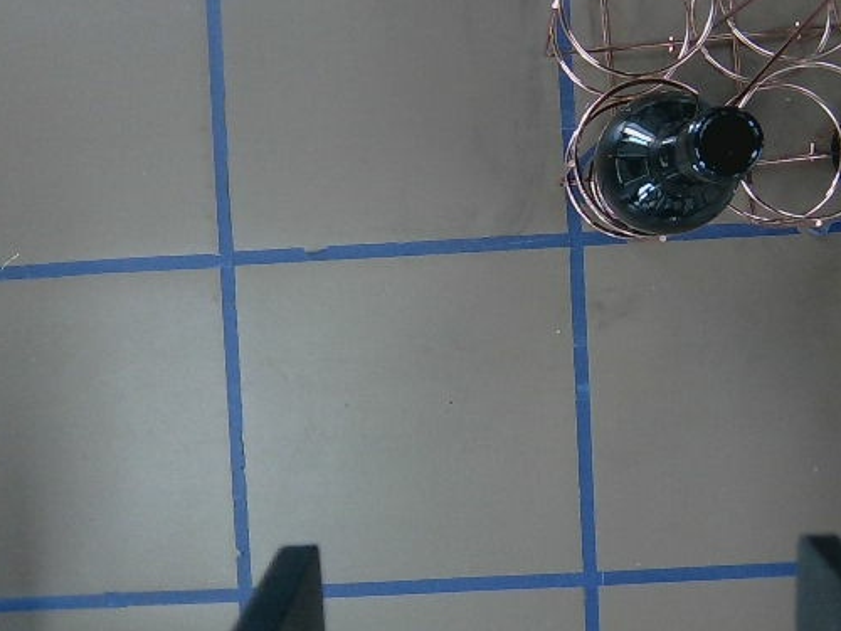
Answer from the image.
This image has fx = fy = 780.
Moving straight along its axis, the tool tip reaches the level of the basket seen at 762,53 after 0.364 metres.
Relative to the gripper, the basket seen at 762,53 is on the right.
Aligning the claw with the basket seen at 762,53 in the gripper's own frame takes 0.161 metres to the right and 0.167 metres up.
